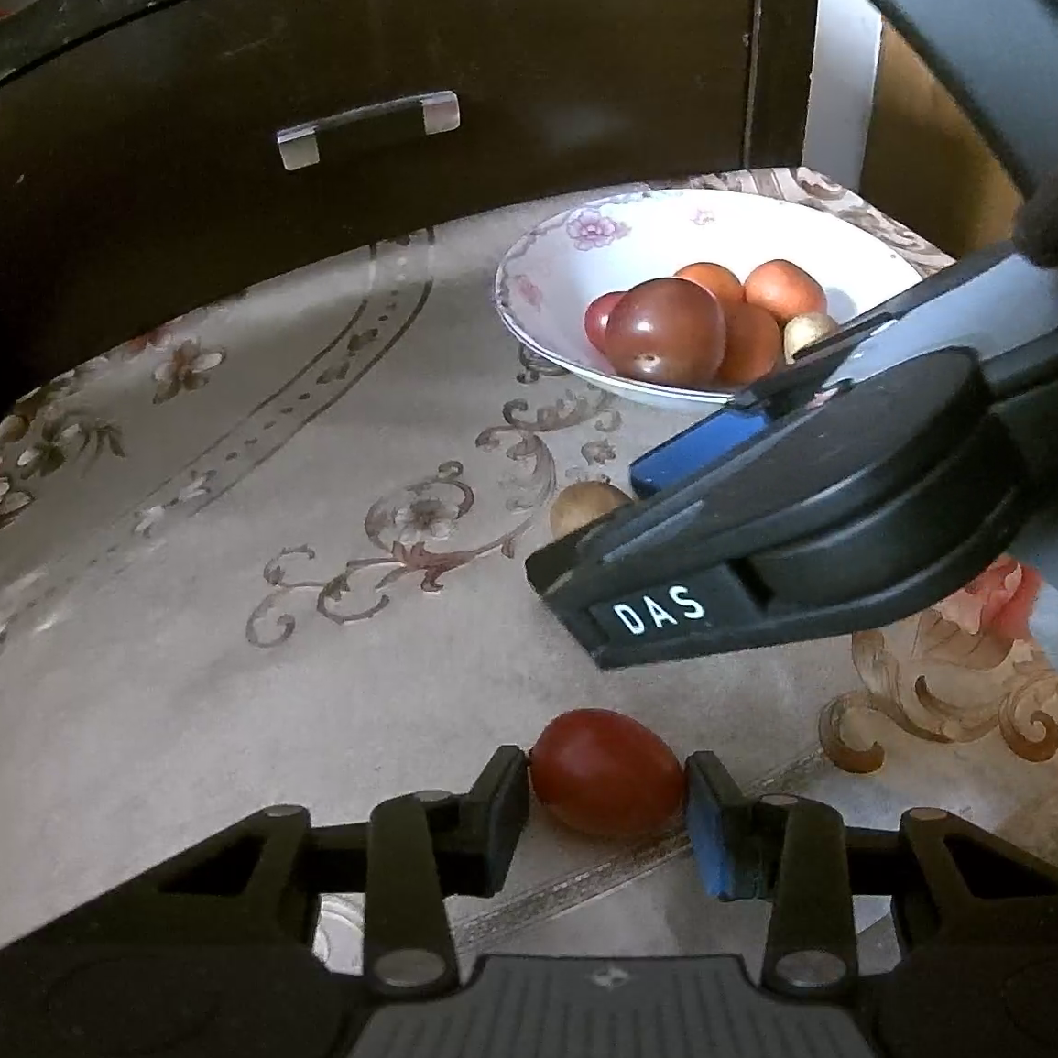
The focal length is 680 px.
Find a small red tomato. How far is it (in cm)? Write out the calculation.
Pixel: (605, 774)
Endpoints: (536, 741), (677, 811)
Size in pixels = √((677 - 536)² + (811 - 741)²) = 157 px
Physical size ≈ 3.4 cm
Distance from the camera = focal length × physical size / size in pixels = 680 × 3.4 / 157 = 14.7 cm
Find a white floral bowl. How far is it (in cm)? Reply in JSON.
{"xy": [605, 245], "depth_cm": 30.0}
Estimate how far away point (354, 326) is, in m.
0.292
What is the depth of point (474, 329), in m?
0.290
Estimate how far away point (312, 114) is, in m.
0.249
